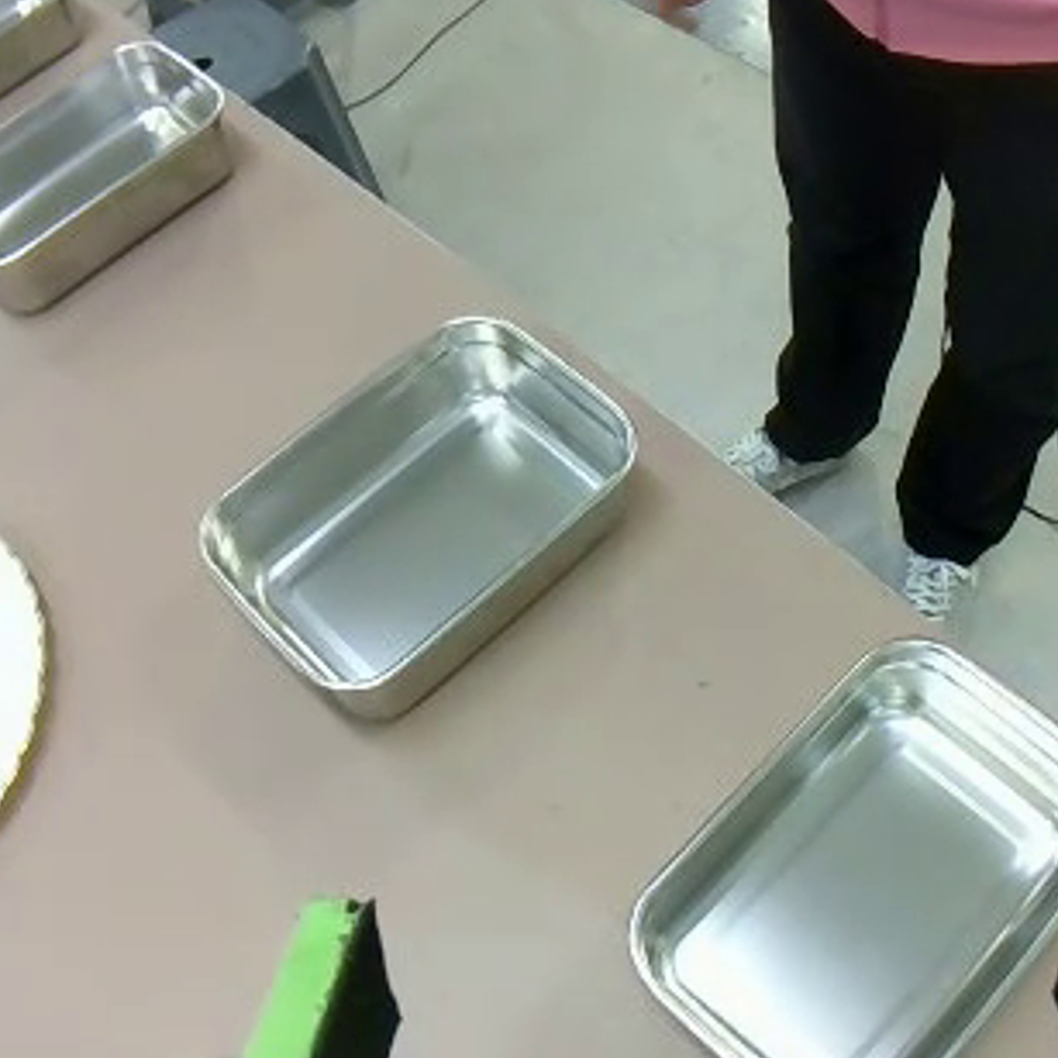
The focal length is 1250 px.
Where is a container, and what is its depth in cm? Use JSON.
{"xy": [870, 894], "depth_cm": 48.5}
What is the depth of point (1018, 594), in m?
1.53
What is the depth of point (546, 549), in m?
0.54
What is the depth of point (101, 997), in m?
0.49
